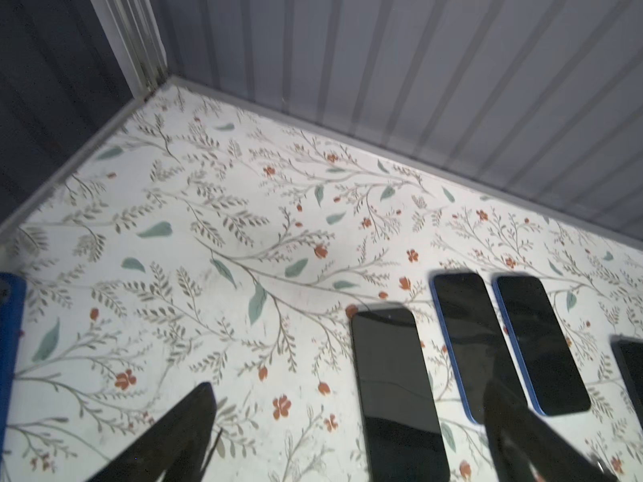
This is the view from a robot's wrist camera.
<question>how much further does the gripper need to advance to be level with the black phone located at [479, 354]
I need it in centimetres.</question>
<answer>about 14.6 centimetres</answer>
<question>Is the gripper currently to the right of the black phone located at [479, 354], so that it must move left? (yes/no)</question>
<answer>no</answer>
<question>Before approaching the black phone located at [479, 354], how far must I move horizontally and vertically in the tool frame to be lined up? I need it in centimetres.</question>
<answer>14.4 centimetres right; 14.5 centimetres down</answer>
